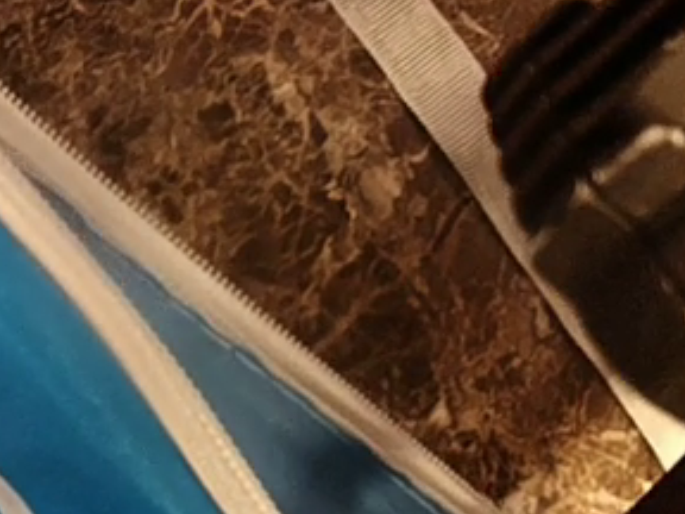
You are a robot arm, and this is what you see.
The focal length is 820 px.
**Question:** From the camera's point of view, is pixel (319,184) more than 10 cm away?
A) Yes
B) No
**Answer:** A) Yes

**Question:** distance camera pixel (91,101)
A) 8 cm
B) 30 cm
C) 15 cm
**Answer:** C) 15 cm

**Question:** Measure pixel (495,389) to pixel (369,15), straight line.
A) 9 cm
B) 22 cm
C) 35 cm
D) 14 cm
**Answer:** A) 9 cm

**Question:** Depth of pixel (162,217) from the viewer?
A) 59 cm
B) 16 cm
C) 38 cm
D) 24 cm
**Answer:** B) 16 cm

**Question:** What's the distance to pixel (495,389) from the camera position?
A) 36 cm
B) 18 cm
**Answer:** B) 18 cm

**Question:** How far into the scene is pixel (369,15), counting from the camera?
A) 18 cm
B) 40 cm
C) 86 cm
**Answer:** A) 18 cm

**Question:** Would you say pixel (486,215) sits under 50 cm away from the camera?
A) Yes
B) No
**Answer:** A) Yes

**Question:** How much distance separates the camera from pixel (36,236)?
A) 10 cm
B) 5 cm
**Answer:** A) 10 cm

